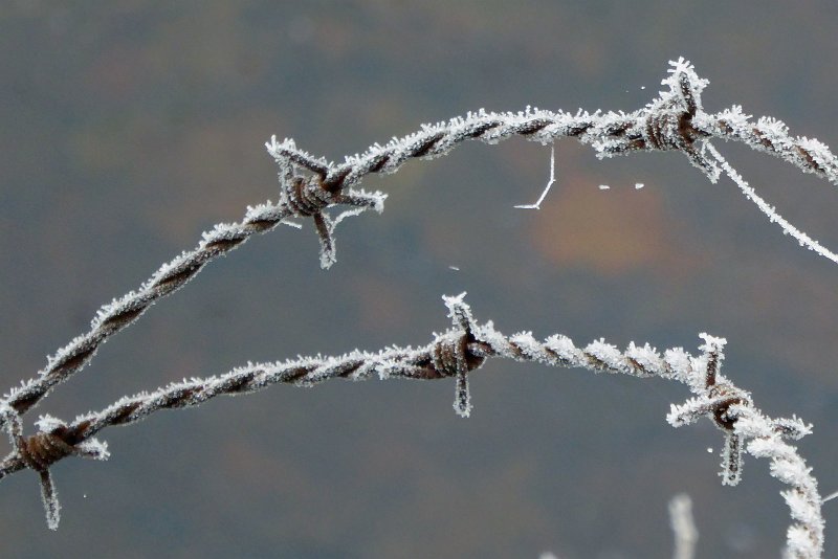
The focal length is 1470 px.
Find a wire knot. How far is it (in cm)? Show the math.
Pixel: (316, 194)
Opposite edges: (269, 141), (340, 220)
Size in the image = √((340 − 269)² + (220 − 141)²) = 106 px
Real size ≈ 2.6 cm
Distance = focal length × real size ÷ size in the image = 1470 × 2.6 ÷ 106 = 36.1 cm
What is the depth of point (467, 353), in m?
0.36
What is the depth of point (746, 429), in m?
0.34
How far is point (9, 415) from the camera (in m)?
0.36
